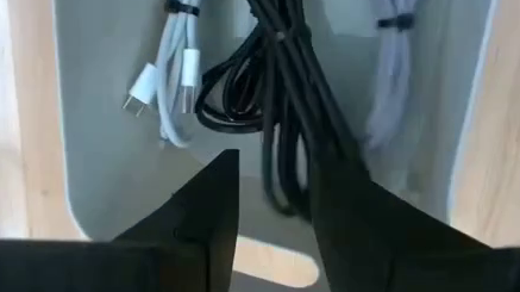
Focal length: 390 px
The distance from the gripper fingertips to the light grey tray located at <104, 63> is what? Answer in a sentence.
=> The gap between the jaw tips and the light grey tray located at <104, 63> is about 3.5 in.
